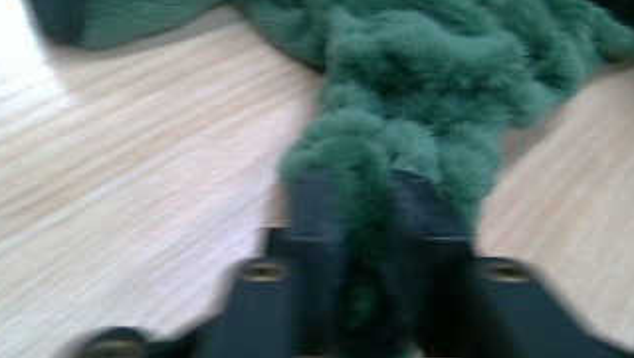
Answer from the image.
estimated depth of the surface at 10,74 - 12.9 centimetres.
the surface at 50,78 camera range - 13.1 centimetres.
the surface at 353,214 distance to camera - 10.0 centimetres.
